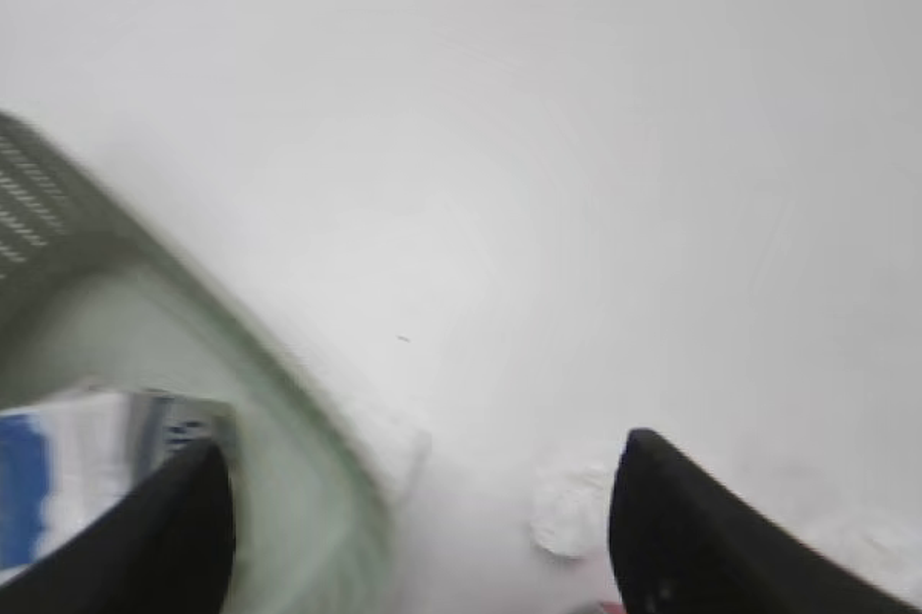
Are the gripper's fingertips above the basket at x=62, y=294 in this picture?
No.
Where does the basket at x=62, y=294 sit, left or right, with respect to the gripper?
Left.
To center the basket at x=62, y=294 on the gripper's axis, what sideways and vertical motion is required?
Left 16.3 cm, then down 5.1 cm.
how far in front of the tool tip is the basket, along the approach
22.8 cm.
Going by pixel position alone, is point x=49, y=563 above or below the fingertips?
Below.
